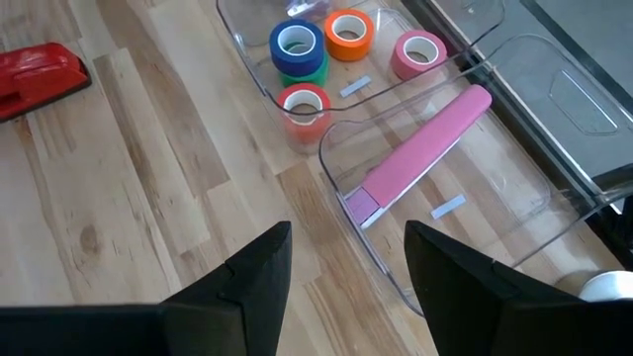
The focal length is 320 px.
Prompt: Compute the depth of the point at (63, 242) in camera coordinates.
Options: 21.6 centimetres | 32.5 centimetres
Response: 32.5 centimetres

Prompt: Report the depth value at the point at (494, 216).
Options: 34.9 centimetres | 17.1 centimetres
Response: 34.9 centimetres

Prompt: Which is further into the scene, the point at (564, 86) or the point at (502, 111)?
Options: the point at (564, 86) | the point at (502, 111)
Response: the point at (502, 111)

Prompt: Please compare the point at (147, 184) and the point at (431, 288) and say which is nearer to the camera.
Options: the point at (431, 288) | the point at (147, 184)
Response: the point at (431, 288)

